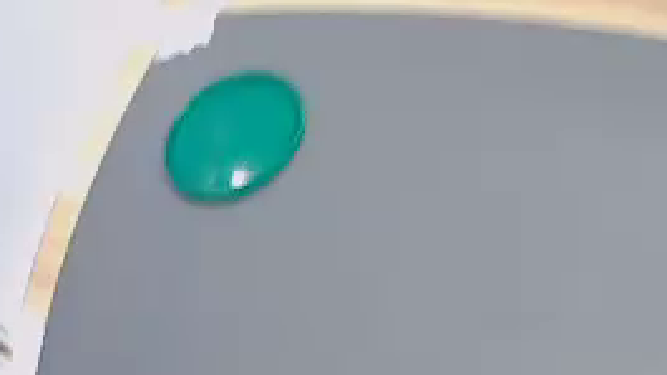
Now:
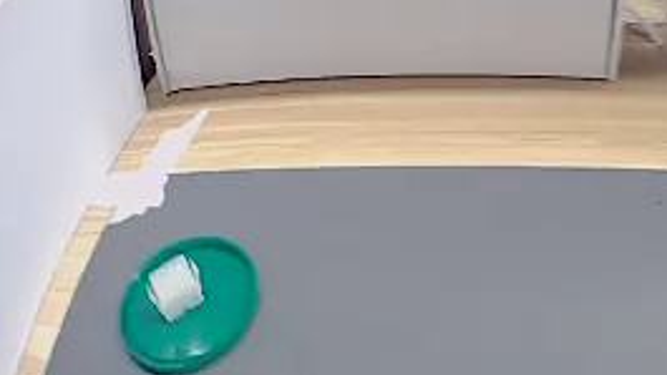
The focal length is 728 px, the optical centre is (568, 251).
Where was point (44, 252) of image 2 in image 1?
[84, 98]
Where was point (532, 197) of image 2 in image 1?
[565, 53]
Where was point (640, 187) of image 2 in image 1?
[666, 56]
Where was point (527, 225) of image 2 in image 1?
[559, 79]
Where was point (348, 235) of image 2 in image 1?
[391, 76]
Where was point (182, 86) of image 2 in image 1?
out of view
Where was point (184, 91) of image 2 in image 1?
out of view
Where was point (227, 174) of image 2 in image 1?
[276, 15]
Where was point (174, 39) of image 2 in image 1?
out of view
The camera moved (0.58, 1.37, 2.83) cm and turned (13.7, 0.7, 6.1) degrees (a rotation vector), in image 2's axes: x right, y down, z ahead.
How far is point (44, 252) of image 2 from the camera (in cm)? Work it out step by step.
Same point in image 1: (84, 98)
Lens distortion: too large to triangulate
Depth ≈ 29.6 cm
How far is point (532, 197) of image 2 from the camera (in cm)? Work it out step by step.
Same point in image 1: (565, 53)
Lens distortion: too large to triangulate
Depth ≈ 36.7 cm
